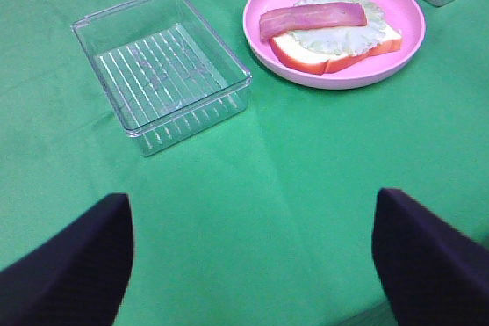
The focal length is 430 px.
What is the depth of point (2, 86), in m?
0.504
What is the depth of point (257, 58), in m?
0.515
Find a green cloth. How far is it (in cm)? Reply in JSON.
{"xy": [254, 210], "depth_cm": 38.8}
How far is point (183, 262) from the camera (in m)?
0.361
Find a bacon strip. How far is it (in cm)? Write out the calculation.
Position in the image: (334, 14)
Opposite edges: (259, 26), (364, 10)
Apparent size = √((364 − 259)² + (26 − 10)²) = 106 px
True size ≈ 12.5 cm
Distance from the camera = focal length × true size / apparent size = 430 × 12.5 / 106 = 50.7 cm
